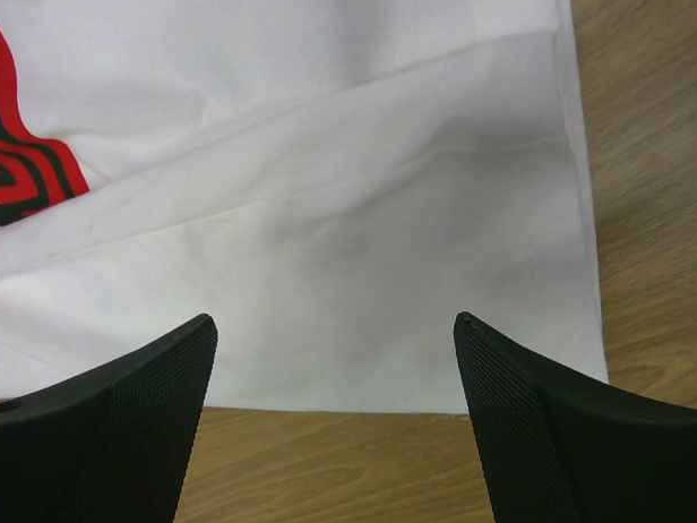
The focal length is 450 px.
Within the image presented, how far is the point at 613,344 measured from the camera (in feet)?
0.556

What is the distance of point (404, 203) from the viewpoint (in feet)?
0.563

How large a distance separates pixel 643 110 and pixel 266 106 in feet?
0.424

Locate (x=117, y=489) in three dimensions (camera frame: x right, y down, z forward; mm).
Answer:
(-46, 45, 87)

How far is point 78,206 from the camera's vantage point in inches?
8.55

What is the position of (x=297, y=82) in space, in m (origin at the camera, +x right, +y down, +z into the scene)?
(-0.019, -0.066, 0.164)

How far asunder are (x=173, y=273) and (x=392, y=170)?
0.398 ft

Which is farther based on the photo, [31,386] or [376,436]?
[31,386]

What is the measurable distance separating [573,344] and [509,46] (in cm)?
11.3

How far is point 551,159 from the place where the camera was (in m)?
0.151

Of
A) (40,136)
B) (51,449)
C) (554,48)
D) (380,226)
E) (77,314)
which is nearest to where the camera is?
(51,449)

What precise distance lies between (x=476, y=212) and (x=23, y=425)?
0.145 m

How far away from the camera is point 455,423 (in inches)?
8.13

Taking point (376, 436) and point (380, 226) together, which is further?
point (376, 436)

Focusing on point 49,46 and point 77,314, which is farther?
point 77,314

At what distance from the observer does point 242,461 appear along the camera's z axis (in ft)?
0.864

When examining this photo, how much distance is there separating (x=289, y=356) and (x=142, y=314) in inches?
3.31

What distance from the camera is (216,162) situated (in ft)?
0.614

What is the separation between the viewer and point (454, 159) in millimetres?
159

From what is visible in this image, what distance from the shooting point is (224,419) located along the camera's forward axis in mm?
253

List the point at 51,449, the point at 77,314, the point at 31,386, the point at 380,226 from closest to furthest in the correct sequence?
the point at 51,449 → the point at 380,226 → the point at 77,314 → the point at 31,386

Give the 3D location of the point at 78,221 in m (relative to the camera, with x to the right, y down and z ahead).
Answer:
(-0.135, -0.020, 0.220)

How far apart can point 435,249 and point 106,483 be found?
131mm
